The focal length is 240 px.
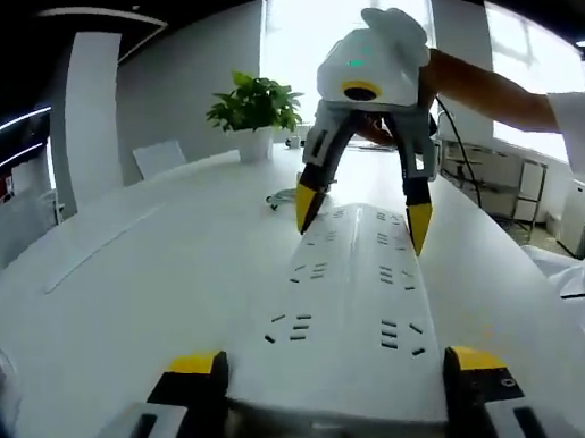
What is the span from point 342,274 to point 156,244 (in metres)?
0.26

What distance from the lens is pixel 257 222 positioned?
0.30 metres

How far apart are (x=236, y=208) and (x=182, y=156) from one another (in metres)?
1.33

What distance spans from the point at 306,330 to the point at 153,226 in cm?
34.1

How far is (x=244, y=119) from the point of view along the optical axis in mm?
819

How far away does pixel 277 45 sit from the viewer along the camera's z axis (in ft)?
6.72

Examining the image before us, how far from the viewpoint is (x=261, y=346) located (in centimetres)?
9.8

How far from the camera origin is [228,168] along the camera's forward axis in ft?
2.54

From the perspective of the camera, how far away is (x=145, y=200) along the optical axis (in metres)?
0.53

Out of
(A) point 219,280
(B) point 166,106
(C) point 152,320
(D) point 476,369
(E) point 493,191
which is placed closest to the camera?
(D) point 476,369

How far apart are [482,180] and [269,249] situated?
2531 millimetres

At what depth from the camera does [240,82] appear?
0.84 m

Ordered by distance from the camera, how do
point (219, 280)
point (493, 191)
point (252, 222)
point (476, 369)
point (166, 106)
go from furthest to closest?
point (166, 106) > point (493, 191) > point (252, 222) > point (219, 280) > point (476, 369)

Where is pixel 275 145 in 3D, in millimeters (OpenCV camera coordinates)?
(-112, -447, 1424)

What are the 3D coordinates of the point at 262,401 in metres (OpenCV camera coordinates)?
(-0.014, 0.066, 0.069)

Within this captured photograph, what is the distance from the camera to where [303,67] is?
208.3cm

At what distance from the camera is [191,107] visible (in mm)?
2338

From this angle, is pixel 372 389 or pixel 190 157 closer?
pixel 372 389

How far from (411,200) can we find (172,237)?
0.29 metres

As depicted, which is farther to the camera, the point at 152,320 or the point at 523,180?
the point at 523,180

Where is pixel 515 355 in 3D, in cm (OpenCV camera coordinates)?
(13.1, 8.0, 7.8)

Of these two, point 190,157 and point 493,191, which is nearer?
point 493,191

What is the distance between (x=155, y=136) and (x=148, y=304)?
3112 millimetres
